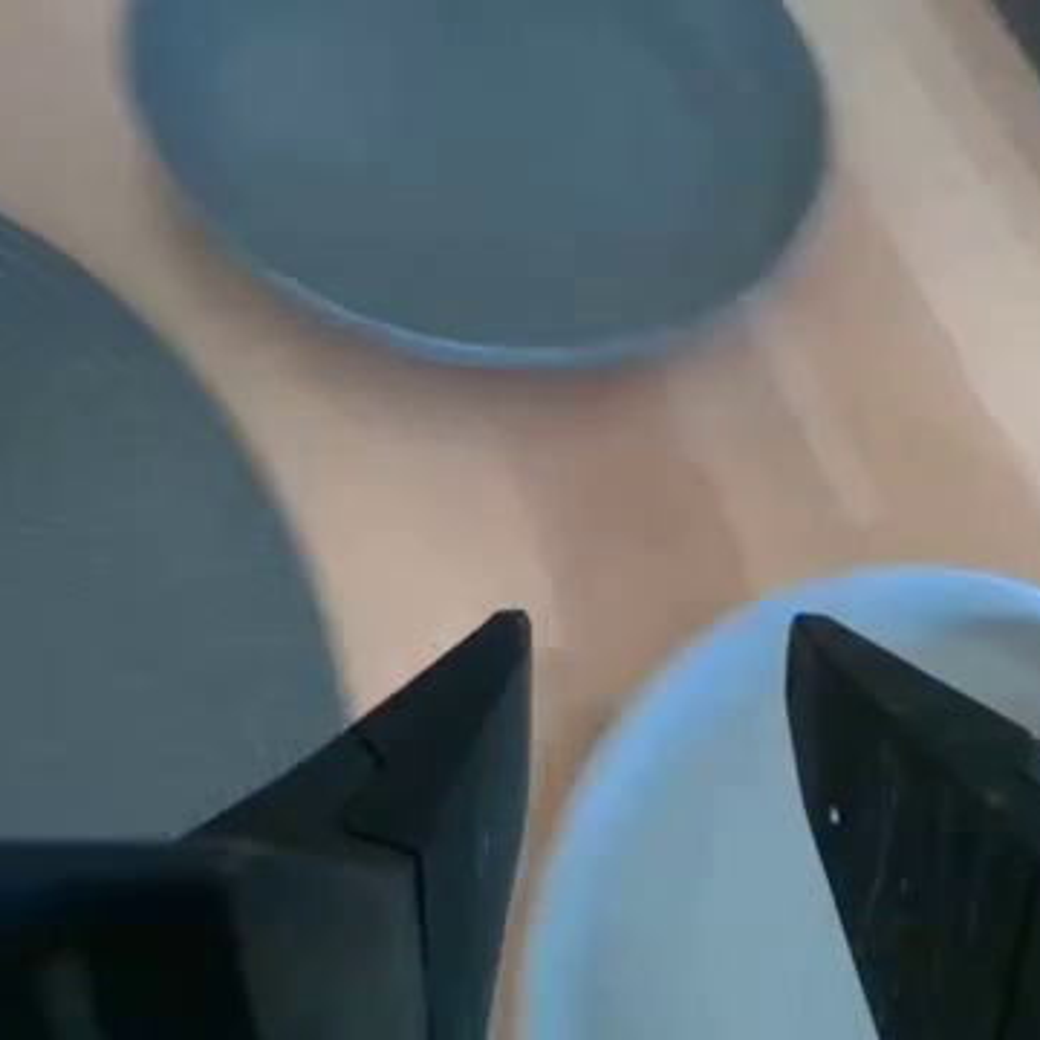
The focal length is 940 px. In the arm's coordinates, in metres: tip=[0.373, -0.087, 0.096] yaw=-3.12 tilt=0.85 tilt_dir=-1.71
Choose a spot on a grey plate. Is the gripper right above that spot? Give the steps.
Grey plate: pixel (507, 174)
Spot straight below the gripper: (553, 812)
Offset right in the image ≈ -0.015 m
Offset up in the image ≈ 0.172 m
Image right, in the arm's axes = (cos(yaw), sin(yaw)) = (cos(-3.12), sin(-3.12)) = (-1.000, -0.022)
Image up, in the arm's axes = (-sin(yaw), cos(yaw)) = (0.022, -1.000)
Move = offset right · image right + offset up · image up = -0.015 · (-1.000, -0.022) + 0.172 · (0.022, -1.000) = (0.019, -0.172) m
New position = tip + move = (0.373, -0.087) + (0.019, -0.172) = (0.392, -0.259) m
Length of the move = √(0.019² + (-0.172)²) = 0.173 m
Lined up (within 0.02 m)? 0.173 ≥ 0.02, so no
